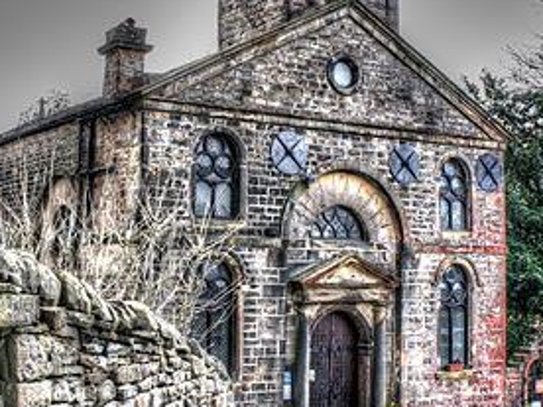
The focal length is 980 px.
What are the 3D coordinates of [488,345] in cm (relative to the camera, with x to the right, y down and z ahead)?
(308, 200, 1427)

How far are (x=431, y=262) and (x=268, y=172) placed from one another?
2997 millimetres

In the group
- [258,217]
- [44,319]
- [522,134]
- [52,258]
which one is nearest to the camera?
[44,319]

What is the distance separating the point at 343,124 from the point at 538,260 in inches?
171

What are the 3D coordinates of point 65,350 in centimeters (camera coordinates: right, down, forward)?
(-90, 64, 431)

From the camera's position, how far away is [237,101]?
11942mm

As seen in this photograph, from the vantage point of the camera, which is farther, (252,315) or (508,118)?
(508,118)

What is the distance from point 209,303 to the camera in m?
11.3

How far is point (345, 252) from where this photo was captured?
42.3ft

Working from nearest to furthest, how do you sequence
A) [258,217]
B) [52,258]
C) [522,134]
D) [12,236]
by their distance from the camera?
[12,236] → [52,258] → [258,217] → [522,134]

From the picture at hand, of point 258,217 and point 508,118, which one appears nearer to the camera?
point 258,217

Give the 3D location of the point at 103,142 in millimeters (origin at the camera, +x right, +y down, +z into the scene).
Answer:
(-1967, -711, 11366)

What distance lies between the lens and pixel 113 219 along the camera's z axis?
10.3 meters

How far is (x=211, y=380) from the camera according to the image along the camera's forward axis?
6283 millimetres

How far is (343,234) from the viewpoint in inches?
516

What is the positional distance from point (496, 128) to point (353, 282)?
3.26 metres

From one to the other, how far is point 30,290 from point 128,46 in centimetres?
673

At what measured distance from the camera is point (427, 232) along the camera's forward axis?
1373 cm

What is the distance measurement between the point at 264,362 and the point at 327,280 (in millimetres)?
1380

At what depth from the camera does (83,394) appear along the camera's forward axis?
4.43 metres

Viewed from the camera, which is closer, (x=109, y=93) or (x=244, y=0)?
(x=109, y=93)

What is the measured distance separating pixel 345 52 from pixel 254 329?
3.81 meters

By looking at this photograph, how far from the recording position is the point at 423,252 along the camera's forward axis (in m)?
13.7
